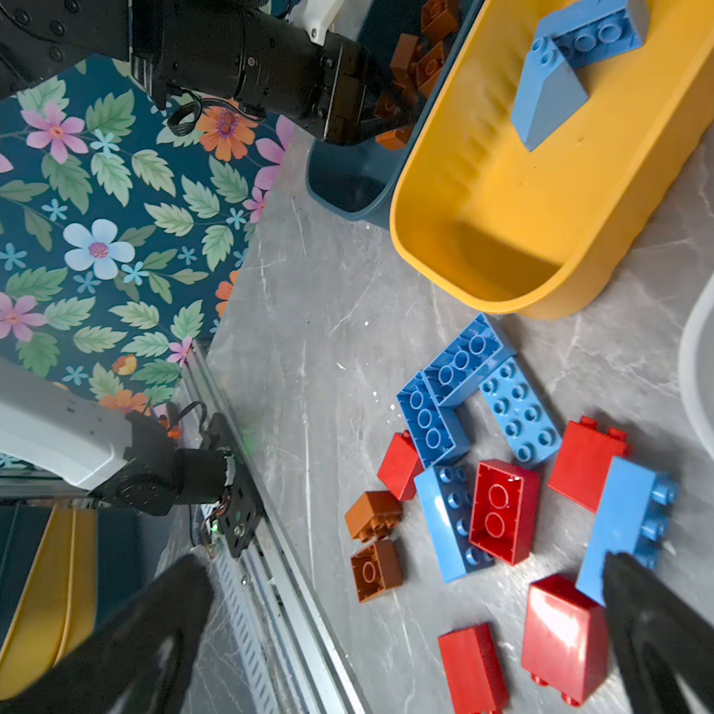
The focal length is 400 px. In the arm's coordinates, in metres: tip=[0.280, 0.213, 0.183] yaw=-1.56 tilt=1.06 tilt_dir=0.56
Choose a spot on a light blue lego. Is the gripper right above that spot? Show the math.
Light blue lego: at (441, 484)
Going straight down, the gripper lands at: (617, 544)
Error right in the image ≈ -0.093 m
Error up in the image ≈ 0.030 m
Image right, in the arm's axes = (cos(yaw), sin(yaw)) = (cos(-1.56), sin(-1.56)) = (0.011, -1.000)
Image up, in the arm's axes = (-sin(yaw), cos(yaw)) = (1.000, 0.011)
Move = error right · image right + error up · image up = -0.093 · (0.011, -1.000) + 0.030 · (1.000, 0.011) = (0.029, 0.093) m
Target = tip + move = (0.280, 0.213) + (0.029, 0.093) = (0.309, 0.306) m
Distance to move = √(0.029² + 0.093²) = 0.097 m
Lined up (within 0.02 m)? 0.097 ≥ 0.02, so no
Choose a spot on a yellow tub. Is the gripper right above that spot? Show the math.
Yellow tub: at (516, 224)
Going straight down, the gripper lands at: (617, 544)
Error right in the image ≈ -0.029 m
Error up in the image ≈ 0.199 m
Image right, in the arm's axes = (cos(yaw), sin(yaw)) = (cos(-1.56), sin(-1.56)) = (0.011, -1.000)
Image up, in the arm's axes = (-sin(yaw), cos(yaw)) = (1.000, 0.011)
Move = error right · image right + error up · image up = -0.029 · (0.011, -1.000) + 0.199 · (1.000, 0.011) = (0.199, 0.031) m
Target = tip + move = (0.280, 0.213) + (0.199, 0.031) = (0.479, 0.244) m
Distance to move = √(0.199² + 0.031²) = 0.201 m
Lined up (within 0.02 m)? 0.201 ≥ 0.02, so no
